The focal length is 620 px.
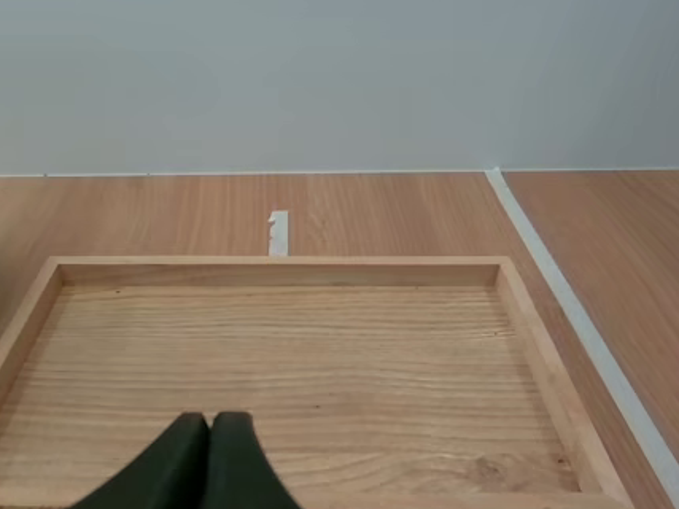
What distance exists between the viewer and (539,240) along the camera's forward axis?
413 millimetres

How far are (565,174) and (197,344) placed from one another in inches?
12.97

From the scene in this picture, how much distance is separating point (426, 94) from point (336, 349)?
22.9cm

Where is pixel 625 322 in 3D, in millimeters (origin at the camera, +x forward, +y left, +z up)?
(347, -154, -37)

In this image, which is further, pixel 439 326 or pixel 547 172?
pixel 547 172

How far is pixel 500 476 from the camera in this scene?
25.0cm

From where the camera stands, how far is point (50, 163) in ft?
1.525

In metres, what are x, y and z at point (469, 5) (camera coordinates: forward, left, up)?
(0.418, -0.085, 0.164)

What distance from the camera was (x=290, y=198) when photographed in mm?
451

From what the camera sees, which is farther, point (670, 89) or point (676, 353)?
point (670, 89)

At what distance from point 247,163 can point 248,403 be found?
248 millimetres

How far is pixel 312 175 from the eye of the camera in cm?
48.1

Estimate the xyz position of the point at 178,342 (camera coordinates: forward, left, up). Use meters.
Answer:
(0.304, 0.081, -0.045)

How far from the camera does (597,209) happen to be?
0.452 metres

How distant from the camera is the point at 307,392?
0.282m

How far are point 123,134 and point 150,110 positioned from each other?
0.030 meters

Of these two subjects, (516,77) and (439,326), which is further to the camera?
(516,77)

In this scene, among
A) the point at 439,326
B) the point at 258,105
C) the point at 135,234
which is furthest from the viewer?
the point at 258,105

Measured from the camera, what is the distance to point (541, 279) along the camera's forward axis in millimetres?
378

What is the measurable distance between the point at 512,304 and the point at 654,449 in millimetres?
91

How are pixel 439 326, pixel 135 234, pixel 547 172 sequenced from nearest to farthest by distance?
1. pixel 439 326
2. pixel 135 234
3. pixel 547 172

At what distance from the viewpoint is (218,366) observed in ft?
0.957

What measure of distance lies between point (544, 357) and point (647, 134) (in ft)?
0.907
